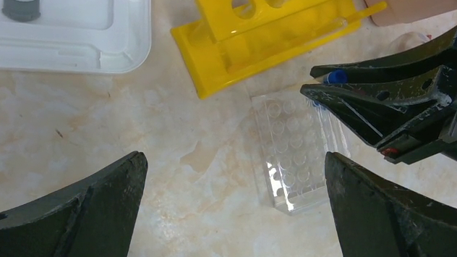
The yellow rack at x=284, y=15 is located 0.17 m from the end effector's fingertips.
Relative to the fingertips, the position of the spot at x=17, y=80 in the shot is higher.
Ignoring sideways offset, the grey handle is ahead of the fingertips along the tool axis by 0.17 m.
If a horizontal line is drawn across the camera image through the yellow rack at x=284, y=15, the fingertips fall below it.
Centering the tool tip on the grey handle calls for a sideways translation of 0.19 m left.
